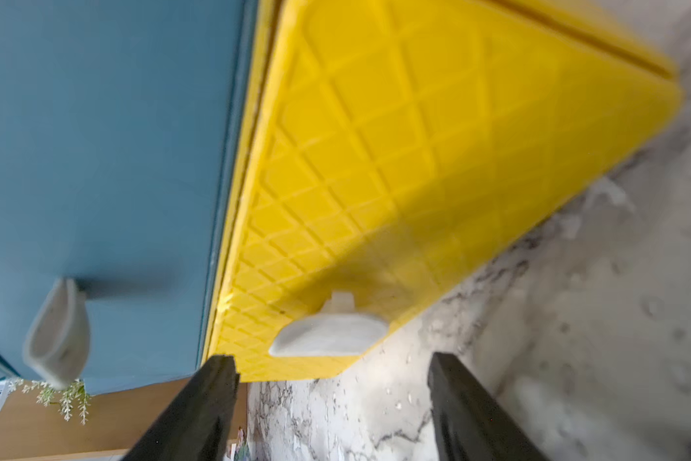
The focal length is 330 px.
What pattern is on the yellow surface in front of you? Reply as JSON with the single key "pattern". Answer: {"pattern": "criss-cross diamond grid"}
How far left/right must the TCP travel to sit in line with the yellow drawer at pixel <408, 125> (millimeters)? No need to be exact. Answer: Right 13 millimeters
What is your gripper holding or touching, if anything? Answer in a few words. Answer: nothing, its fingers are open
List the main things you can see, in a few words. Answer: yellow panel, blue panel, pale handles, marbled surface, small plant, gripper fingers
